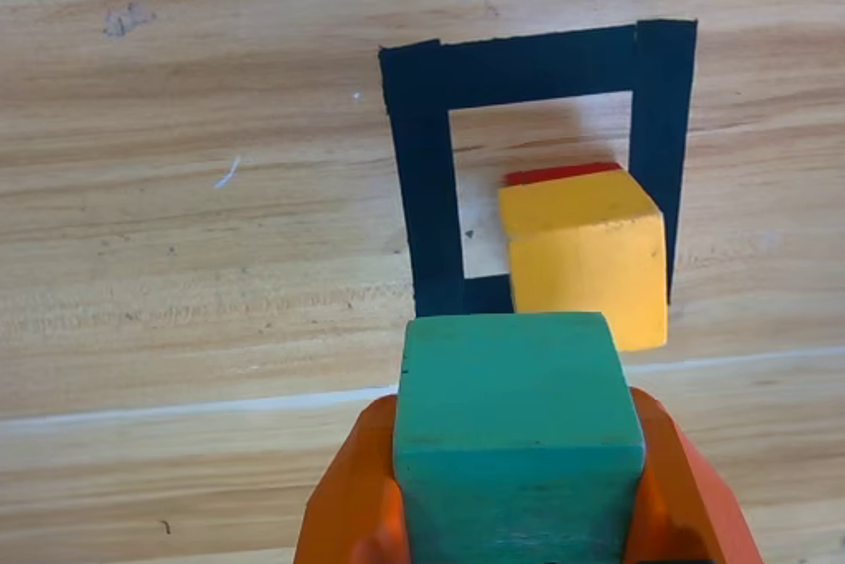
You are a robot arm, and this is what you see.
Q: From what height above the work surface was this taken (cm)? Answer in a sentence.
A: It's 23.4 cm up.
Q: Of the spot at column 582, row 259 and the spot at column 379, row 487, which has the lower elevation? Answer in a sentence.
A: It's the spot at column 582, row 259.
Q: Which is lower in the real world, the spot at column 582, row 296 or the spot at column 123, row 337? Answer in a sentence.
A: It's the spot at column 123, row 337.
